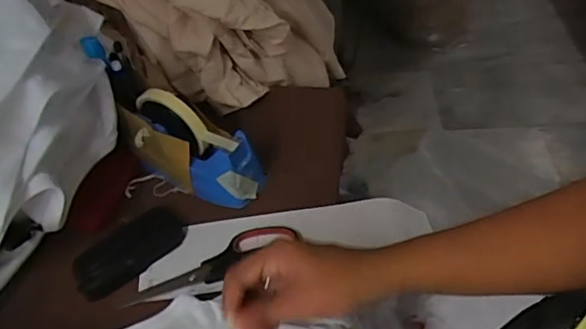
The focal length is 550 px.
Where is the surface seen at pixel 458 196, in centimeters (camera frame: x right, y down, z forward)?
(33.7, 6.5, 111.7)

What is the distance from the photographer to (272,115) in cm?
70.0

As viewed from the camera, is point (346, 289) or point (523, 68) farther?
point (523, 68)

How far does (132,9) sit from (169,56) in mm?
65

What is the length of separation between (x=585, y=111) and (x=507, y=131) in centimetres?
27.4

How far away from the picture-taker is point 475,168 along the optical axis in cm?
110.8

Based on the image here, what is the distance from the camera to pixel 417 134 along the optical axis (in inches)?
65.42

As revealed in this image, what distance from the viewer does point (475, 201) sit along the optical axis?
111.7 centimetres

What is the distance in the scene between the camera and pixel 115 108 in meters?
0.57

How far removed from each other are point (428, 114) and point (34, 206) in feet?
4.58

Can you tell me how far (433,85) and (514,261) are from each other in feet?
4.72

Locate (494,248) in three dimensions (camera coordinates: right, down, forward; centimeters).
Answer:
(14.5, 6.1, 39.4)

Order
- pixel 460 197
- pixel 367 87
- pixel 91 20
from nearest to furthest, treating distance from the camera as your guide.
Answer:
pixel 91 20 → pixel 460 197 → pixel 367 87

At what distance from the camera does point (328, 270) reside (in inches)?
15.24

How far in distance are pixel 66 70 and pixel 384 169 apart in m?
1.26

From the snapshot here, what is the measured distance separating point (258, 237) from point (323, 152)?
0.710 ft

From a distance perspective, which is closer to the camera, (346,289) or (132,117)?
(346,289)

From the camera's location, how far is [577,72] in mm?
1806

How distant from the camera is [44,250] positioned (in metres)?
0.56

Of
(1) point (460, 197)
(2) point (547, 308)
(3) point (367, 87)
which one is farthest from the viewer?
(3) point (367, 87)

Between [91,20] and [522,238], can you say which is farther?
[91,20]

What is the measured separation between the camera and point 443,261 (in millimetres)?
395

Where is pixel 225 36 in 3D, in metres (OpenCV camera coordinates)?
(-0.076, -0.144, 0.617)
